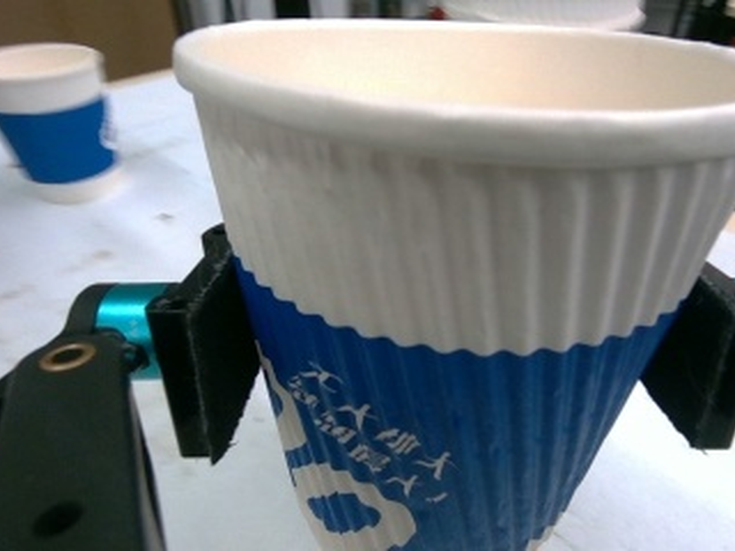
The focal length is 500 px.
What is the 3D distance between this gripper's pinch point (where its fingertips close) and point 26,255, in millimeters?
308

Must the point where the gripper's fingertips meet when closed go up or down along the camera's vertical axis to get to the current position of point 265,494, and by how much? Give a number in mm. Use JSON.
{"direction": "down", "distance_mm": 77}

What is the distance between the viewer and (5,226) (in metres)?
0.348

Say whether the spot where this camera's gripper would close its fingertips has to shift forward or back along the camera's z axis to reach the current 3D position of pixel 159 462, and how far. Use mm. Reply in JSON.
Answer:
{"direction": "forward", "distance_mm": 92}

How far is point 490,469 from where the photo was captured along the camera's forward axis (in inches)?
2.90

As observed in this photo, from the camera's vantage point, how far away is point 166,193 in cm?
38.1

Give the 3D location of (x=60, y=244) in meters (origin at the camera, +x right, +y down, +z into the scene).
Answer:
(-0.196, -0.020, 0.330)

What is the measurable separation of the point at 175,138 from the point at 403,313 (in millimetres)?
459

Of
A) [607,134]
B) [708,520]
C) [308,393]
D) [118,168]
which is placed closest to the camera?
[607,134]

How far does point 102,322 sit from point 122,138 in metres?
0.443

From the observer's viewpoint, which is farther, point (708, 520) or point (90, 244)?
point (90, 244)

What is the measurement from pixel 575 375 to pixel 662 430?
18.2 centimetres

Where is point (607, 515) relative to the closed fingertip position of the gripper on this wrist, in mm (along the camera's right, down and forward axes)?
(73, 82, 67)

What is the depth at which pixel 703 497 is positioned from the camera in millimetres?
182

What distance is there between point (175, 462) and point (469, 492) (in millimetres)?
161

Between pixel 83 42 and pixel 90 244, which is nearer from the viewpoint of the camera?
pixel 90 244

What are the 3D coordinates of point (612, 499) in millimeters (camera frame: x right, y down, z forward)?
(93, 85, 183)

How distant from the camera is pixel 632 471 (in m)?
0.192

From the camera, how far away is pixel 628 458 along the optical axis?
0.197m

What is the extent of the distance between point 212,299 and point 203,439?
0.023 metres

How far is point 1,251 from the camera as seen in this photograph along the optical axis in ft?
1.067

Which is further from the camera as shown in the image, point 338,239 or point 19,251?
point 19,251

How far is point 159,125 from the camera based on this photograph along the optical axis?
49.0 centimetres

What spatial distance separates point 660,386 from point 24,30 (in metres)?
1.993

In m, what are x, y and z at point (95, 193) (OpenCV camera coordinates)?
(-0.197, -0.059, 0.374)

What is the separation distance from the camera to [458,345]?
61 millimetres

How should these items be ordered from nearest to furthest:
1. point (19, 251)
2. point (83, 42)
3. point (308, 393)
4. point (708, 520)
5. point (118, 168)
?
1. point (308, 393)
2. point (708, 520)
3. point (19, 251)
4. point (118, 168)
5. point (83, 42)
